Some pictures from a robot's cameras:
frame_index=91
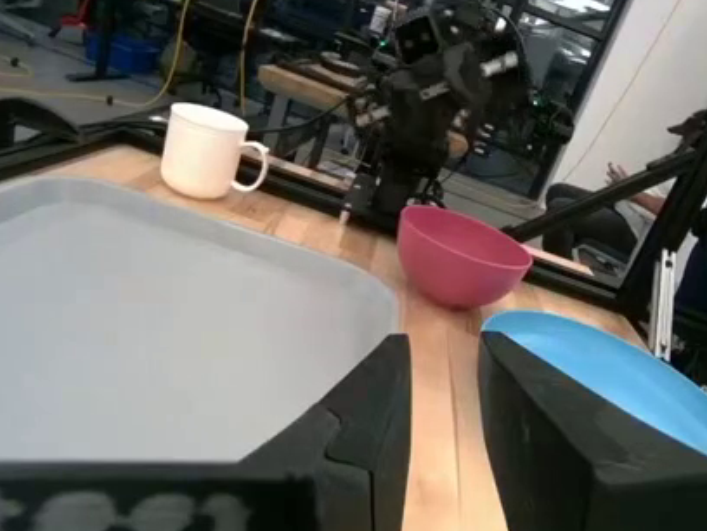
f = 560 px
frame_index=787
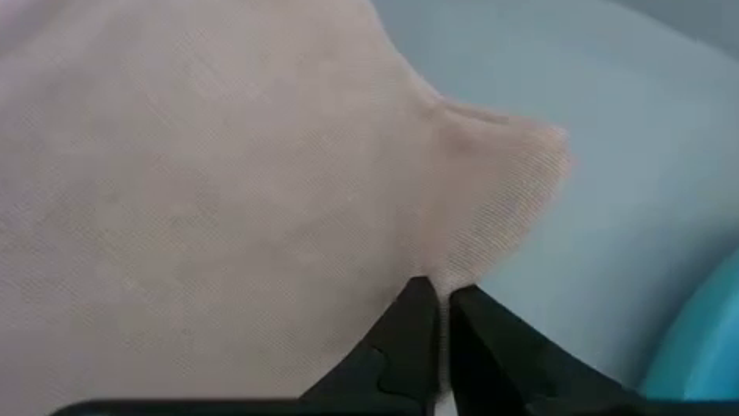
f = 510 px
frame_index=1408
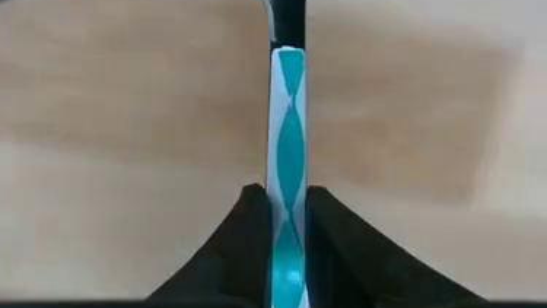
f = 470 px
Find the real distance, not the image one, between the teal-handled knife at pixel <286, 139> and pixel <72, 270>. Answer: 0.10 metres.
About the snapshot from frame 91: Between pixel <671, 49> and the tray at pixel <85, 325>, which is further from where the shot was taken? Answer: Pixel <671, 49>.
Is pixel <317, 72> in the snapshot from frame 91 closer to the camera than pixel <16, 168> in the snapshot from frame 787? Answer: No.
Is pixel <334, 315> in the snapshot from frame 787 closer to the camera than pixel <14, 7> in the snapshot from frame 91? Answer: Yes.
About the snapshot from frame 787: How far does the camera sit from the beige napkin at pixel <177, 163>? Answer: 0.13 metres.
